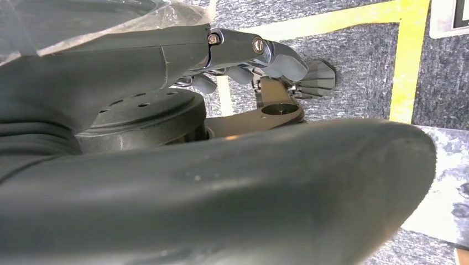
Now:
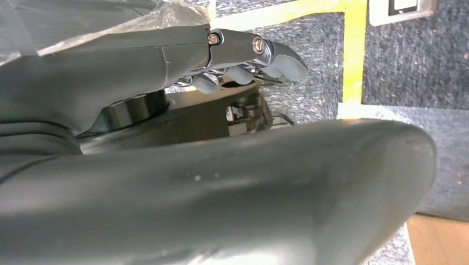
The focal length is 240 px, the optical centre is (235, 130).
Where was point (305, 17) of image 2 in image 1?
[352, 28]
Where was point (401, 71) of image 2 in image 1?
[465, 90]
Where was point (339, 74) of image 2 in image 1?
[387, 90]
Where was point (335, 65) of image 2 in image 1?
[383, 80]
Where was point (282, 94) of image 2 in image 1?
[321, 108]
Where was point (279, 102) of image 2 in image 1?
[316, 115]
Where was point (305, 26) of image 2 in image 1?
[352, 37]
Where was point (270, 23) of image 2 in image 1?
[313, 33]
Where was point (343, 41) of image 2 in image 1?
[395, 55]
